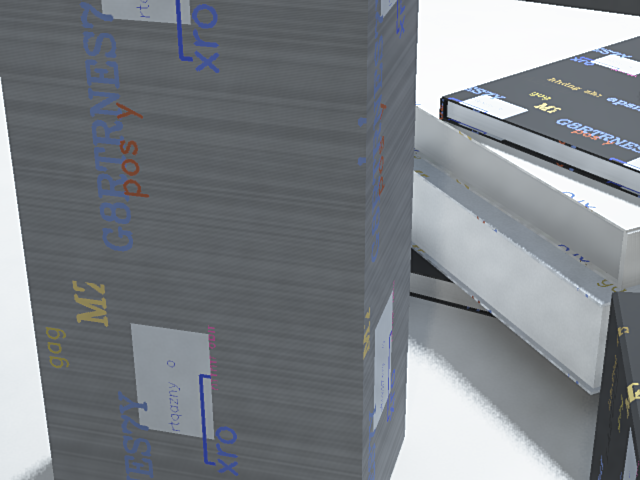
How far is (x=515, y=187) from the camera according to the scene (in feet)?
1.392

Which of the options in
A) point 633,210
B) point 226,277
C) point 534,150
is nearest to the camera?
point 226,277

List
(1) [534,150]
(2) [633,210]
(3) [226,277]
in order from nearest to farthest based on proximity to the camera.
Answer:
(3) [226,277] → (2) [633,210] → (1) [534,150]

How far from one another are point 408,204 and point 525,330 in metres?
0.100

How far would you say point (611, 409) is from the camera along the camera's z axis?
0.660ft

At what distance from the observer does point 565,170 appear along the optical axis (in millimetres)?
412

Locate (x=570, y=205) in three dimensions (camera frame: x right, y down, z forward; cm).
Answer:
(8.4, -1.2, 39.7)

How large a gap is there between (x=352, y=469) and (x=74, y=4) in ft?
0.460

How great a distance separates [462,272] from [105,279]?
17.7 cm

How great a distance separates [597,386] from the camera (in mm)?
388

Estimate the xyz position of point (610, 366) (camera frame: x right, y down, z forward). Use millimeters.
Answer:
(50, 22, 206)

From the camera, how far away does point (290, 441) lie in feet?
1.049

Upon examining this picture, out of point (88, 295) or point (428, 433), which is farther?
point (428, 433)

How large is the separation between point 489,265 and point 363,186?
0.162 metres

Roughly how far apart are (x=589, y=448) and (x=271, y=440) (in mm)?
116

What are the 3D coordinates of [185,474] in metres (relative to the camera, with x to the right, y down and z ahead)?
(-0.038, 0.066, 0.335)

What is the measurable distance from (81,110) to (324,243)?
0.068 m

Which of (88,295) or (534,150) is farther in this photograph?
(534,150)

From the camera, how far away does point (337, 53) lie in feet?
0.877

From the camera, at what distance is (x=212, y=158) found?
28.8 cm

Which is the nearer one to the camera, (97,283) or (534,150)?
(97,283)

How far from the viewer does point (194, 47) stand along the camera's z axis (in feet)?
0.905

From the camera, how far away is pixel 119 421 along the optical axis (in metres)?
0.333
